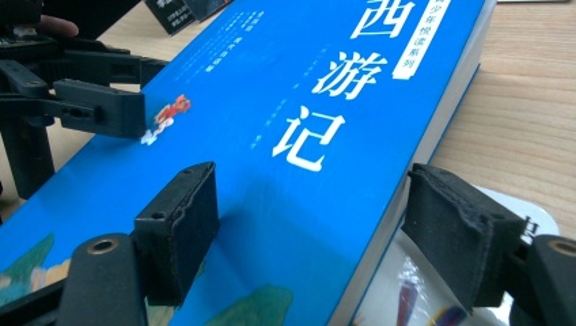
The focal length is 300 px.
Operator: Let me know the depth of the point at (525, 103). (Unit: millimetres) Just the number.
Robot: 135
Operator: For this image, determine the depth of the point at (27, 159). (Unit: millimetres) Just the number.
Robot: 183
Operator: Distance, the point at (381, 133) to the point at (508, 83)? (Unit: millimetres) Just the number.
Robot: 106
Operator: How far are the point at (27, 159) and the point at (211, 292) from each other? (Unit: millimetres) Just the number.
Robot: 179
